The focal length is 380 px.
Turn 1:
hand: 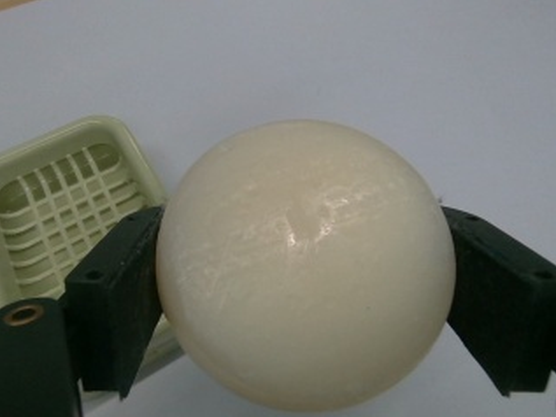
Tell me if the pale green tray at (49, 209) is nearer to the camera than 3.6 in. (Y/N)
N
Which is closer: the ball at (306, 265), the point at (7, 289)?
ball at (306, 265)
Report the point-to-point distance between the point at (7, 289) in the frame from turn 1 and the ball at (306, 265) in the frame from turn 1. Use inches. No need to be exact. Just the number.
6
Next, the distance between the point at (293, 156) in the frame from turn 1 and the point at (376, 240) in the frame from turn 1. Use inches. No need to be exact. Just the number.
1
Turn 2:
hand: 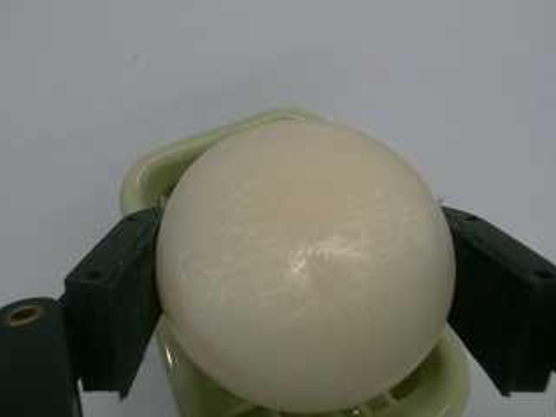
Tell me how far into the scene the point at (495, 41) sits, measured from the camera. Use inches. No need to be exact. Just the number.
8
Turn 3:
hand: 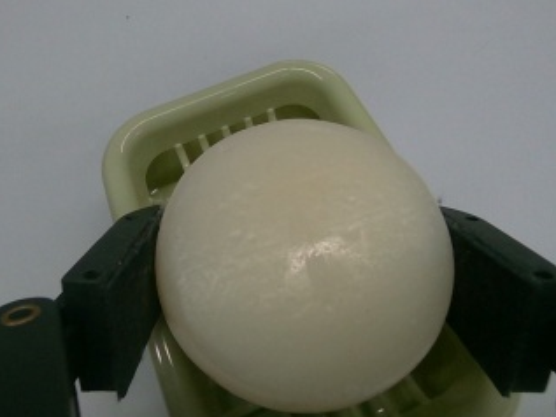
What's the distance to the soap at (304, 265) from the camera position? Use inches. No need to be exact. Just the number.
3
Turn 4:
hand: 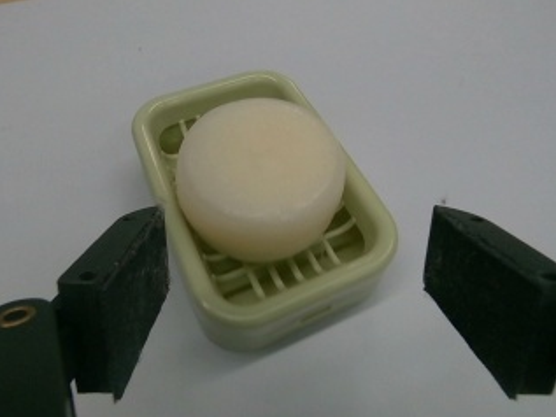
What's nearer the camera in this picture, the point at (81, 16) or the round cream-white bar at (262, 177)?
round cream-white bar at (262, 177)
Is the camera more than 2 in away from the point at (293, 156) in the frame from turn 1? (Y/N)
Y
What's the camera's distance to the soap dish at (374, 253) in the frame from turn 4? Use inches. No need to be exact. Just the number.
6
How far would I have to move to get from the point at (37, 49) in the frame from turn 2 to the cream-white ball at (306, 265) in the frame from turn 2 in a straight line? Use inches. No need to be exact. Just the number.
9
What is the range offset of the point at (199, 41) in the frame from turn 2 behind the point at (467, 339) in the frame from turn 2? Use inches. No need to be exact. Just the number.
5
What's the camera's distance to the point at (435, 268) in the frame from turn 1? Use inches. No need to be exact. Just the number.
3
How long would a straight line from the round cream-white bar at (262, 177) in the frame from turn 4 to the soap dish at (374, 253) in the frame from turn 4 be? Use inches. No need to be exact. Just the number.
2
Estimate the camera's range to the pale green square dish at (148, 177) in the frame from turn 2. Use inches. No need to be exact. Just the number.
5
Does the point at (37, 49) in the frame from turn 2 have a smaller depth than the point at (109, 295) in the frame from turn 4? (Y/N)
N
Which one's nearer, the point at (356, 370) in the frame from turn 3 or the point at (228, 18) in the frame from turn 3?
point at (356, 370) in the frame from turn 3
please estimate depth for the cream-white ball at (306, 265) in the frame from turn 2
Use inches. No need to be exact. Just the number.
3
